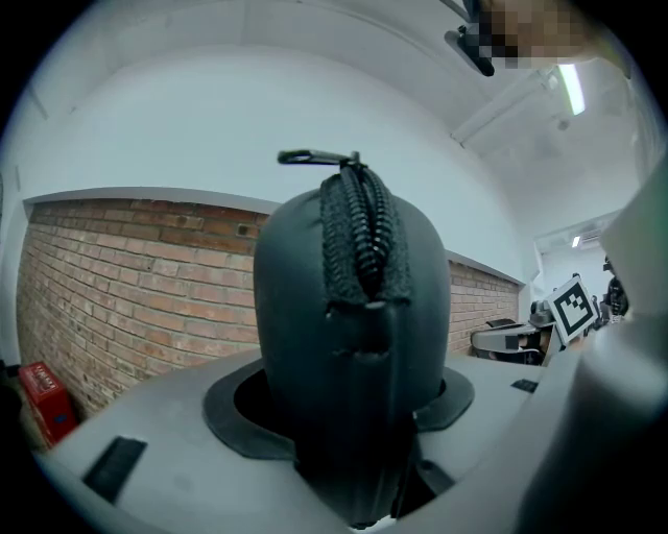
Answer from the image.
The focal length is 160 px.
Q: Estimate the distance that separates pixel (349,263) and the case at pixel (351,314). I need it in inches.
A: Approximately 0.9 inches.
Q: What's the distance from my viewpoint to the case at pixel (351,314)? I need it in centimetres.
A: Around 6.6 centimetres.
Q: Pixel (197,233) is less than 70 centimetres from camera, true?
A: yep
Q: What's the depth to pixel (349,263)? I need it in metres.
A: Depth: 0.070 metres.
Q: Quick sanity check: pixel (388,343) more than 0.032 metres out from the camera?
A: yep
